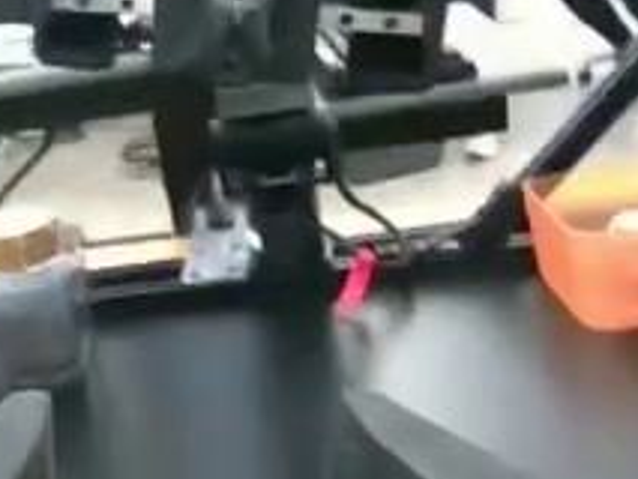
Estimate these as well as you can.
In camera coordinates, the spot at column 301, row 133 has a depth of 0.707 m.
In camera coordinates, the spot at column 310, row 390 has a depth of 0.603 m.
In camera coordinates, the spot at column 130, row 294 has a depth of 0.751 m.
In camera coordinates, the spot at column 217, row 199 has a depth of 0.895 m.
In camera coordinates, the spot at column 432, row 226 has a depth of 0.809 m.
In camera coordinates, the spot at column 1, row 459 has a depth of 0.080 m.
